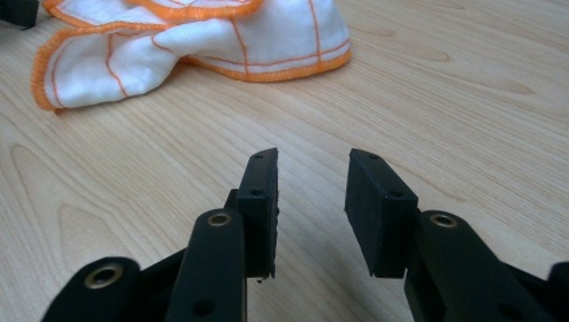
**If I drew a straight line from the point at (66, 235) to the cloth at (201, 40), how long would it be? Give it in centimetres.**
Straight line: 12 cm.

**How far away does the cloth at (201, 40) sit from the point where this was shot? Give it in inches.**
Around 6 in.

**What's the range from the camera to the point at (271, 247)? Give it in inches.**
Around 3 in.

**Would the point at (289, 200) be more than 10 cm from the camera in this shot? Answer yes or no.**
Yes

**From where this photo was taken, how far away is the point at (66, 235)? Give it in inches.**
It's about 5 in away.

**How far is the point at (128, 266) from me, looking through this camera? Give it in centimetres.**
About 6 cm from the camera.

